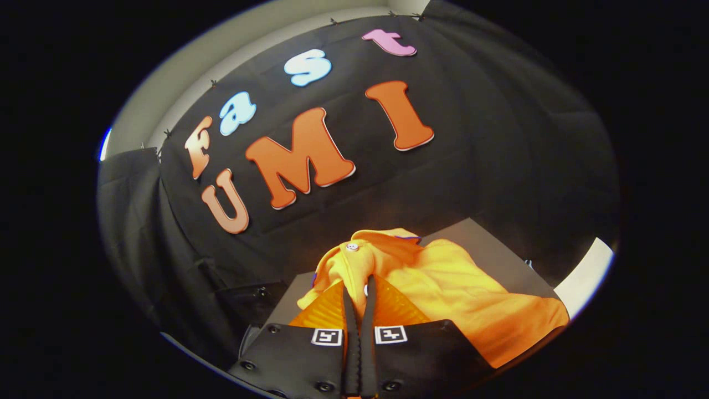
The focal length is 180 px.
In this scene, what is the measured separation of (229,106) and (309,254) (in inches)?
38.11

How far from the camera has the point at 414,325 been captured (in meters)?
0.066

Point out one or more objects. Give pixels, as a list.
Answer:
- white button (352, 246)
- yellow-orange shirt (454, 282)
- pale strip (585, 276)

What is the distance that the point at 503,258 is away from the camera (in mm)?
158

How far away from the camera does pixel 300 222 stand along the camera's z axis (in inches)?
26.47

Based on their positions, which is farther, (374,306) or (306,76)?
(306,76)

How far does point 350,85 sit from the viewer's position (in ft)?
1.746

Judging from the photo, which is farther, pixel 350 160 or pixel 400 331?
pixel 350 160

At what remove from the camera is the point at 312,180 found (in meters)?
0.626

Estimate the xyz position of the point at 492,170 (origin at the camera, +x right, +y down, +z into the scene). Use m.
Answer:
(0.472, -0.146, 0.506)

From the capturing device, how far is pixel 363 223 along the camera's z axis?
630 millimetres

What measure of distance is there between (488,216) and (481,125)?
383 millimetres

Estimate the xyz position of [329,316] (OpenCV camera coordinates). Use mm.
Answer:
(-17, 70, 83)

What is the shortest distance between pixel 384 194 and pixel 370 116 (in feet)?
1.041

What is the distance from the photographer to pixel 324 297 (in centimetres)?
10.5

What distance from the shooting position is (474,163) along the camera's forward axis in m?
0.511

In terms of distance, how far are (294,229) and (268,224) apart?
128 mm

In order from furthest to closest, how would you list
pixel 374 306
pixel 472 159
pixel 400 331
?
pixel 472 159 > pixel 374 306 > pixel 400 331
